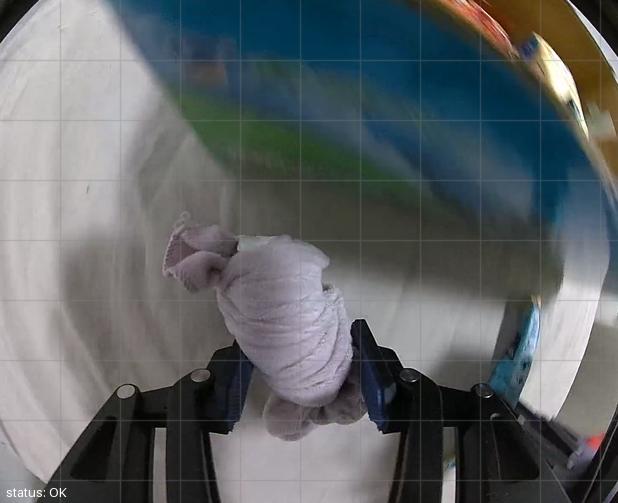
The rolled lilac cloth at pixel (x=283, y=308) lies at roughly 82 millimeters from the camera.
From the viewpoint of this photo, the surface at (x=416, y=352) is 173 millimeters away.
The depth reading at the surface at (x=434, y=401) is 62 millimeters.
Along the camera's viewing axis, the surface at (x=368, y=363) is 86 millimeters out.
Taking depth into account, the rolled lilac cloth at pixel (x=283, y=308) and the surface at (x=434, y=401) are 57 millimeters apart.
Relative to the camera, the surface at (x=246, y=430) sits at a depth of 152 millimeters.
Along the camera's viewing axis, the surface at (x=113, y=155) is 134 millimeters out.
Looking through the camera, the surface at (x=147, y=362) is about 140 millimeters away.
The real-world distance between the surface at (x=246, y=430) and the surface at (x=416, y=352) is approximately 140 millimeters.
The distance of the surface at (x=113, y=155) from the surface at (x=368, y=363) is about 197 millimeters.
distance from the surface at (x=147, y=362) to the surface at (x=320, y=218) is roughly 153 millimeters
